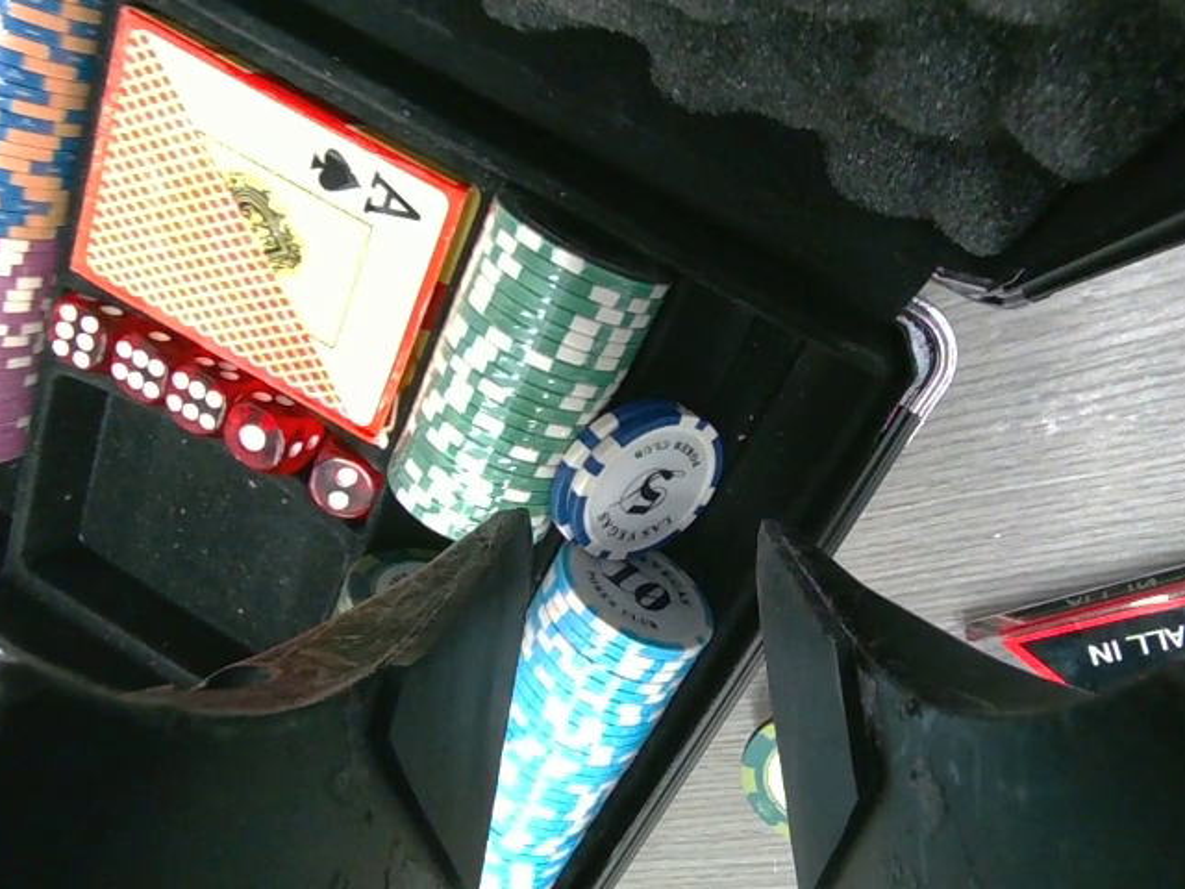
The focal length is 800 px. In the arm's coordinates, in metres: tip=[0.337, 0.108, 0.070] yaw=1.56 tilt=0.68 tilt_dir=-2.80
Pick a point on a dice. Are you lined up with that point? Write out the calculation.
Dice: at (271, 426)
Where the gripper would land if it went straight down: (680, 487)
Gap right in the image: about -0.102 m
Gap up in the image: about 0.009 m
Image right, in the arm's axes = (cos(yaw), sin(yaw)) = (cos(1.56), sin(1.56)) = (0.011, 1.000)
Image up, in the arm's axes = (-sin(yaw), cos(yaw)) = (-1.000, 0.011)
Move = gap right * image right + gap up * image up = -0.102 * (0.011, 1.000) + 0.009 * (-1.000, 0.011) = (-0.010, -0.102) m
New position = tip + move = (0.337, 0.108) + (-0.010, -0.102) = (0.327, 0.006) m
Length of the move = sqrt((-0.010)^2 + (-0.102)^2) = 0.102 m
Lined up (within 0.02 m)? 0.102 >= 0.02, so no
